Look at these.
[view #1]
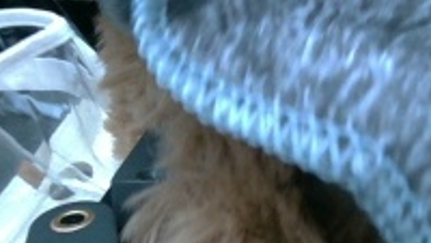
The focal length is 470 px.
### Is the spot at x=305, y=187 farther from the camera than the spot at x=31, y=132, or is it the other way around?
Looks like the spot at x=31, y=132.

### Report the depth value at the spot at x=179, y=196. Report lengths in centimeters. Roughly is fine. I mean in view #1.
That's 7 centimetres.

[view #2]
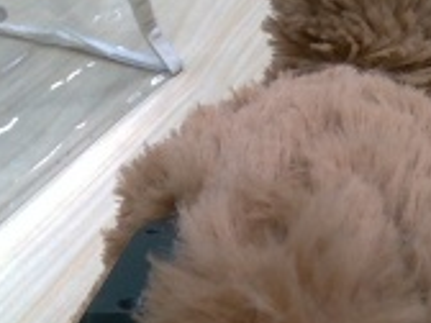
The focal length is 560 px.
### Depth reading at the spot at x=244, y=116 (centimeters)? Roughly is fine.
About 12 centimetres from the camera.

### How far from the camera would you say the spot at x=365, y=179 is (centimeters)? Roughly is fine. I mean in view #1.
Its depth is about 6 centimetres.

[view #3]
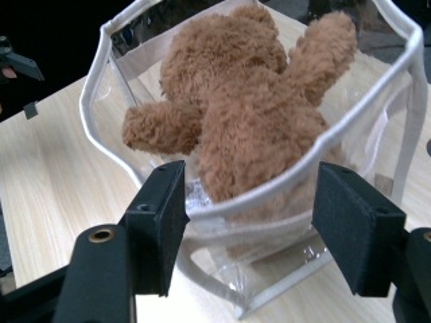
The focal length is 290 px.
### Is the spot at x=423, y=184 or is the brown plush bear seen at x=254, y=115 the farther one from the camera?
That's the spot at x=423, y=184.

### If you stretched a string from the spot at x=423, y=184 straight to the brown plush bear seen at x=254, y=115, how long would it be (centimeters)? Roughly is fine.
24 centimetres

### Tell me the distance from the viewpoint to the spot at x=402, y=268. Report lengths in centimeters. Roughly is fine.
Around 7 centimetres.

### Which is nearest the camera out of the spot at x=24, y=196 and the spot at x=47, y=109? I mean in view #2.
The spot at x=24, y=196, it seems.

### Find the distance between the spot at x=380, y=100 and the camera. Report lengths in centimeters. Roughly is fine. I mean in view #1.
Close to 7 centimetres.

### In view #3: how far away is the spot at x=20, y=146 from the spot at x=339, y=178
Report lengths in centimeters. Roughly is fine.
Roughly 57 centimetres in a straight line.

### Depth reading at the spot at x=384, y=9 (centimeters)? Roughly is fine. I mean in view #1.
7 centimetres or so.

